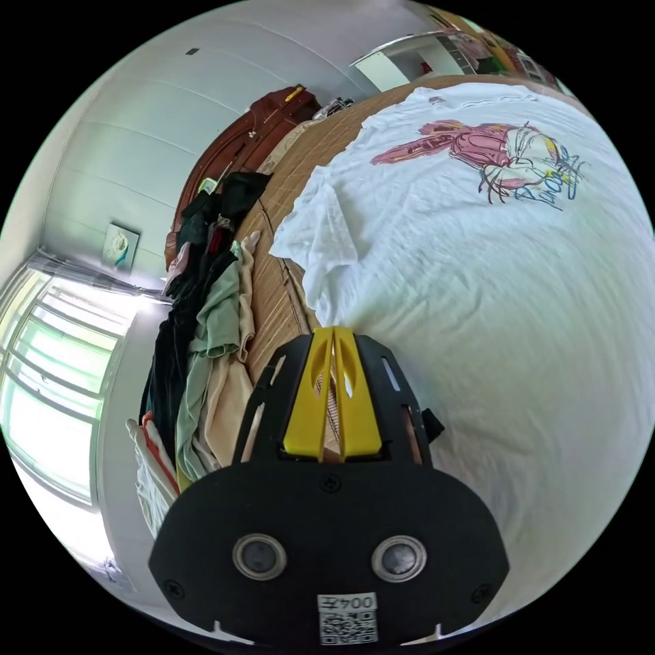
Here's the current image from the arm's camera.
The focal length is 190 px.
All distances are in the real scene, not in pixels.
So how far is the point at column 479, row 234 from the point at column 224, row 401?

462 mm.

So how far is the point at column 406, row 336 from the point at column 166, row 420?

496 mm.

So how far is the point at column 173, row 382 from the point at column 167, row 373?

38 mm.

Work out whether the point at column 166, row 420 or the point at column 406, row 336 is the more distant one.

The point at column 166, row 420.

